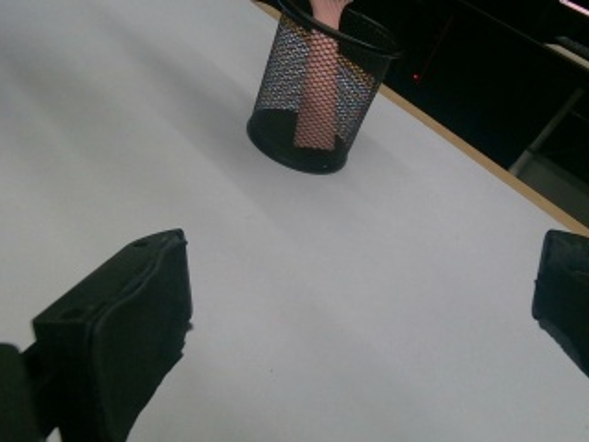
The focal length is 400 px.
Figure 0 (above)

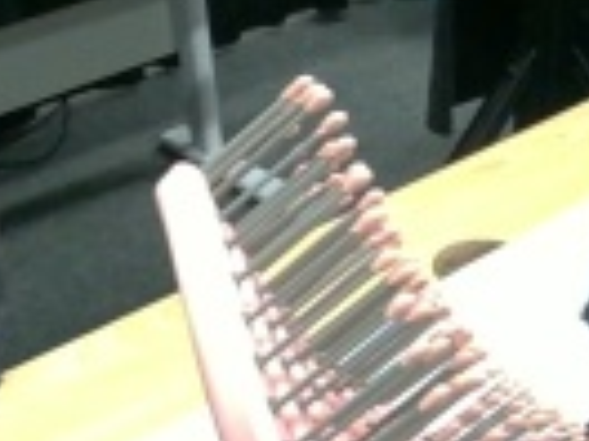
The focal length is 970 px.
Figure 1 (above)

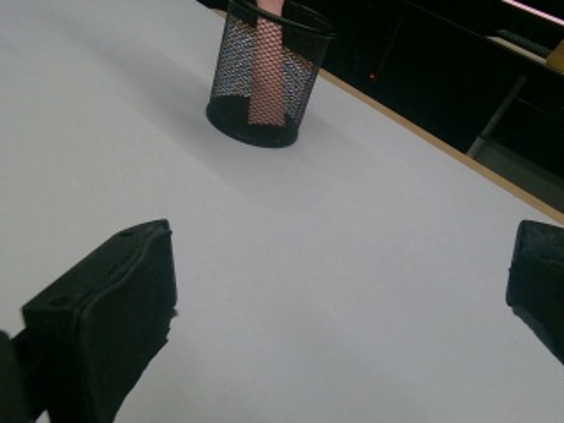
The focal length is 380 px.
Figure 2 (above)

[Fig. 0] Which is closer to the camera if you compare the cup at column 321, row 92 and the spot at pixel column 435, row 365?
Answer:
the spot at pixel column 435, row 365
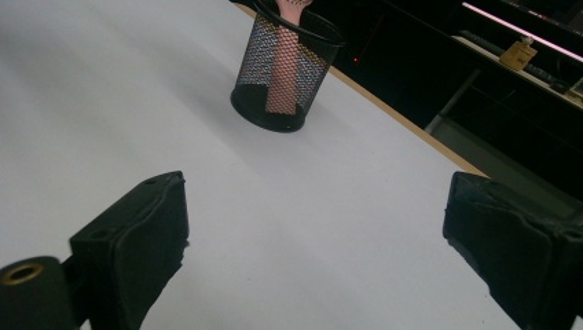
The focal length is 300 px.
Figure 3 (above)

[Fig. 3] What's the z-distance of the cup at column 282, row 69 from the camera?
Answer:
about 26.0 cm
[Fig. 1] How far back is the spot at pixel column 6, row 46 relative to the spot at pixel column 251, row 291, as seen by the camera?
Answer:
about 156.6 cm
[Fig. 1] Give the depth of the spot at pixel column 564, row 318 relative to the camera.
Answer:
about 41.8 cm
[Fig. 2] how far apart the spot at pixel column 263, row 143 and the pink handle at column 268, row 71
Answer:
about 5.9 cm
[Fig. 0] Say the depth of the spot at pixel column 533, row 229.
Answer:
about 35.4 cm
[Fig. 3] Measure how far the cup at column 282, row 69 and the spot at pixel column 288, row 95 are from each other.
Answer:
about 2.6 cm
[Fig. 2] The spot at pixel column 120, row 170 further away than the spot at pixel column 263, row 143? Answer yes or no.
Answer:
no
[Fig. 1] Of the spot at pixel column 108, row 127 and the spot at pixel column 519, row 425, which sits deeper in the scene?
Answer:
the spot at pixel column 108, row 127
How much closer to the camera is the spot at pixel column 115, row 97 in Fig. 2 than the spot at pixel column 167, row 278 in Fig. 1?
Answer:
132.4 cm
